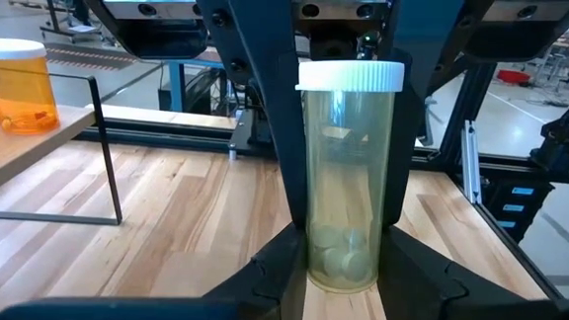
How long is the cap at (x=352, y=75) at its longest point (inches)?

About 1 inch.

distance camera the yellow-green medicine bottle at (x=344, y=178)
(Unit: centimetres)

I'd estimate 8 centimetres.

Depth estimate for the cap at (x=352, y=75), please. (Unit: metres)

0.08 metres or so.

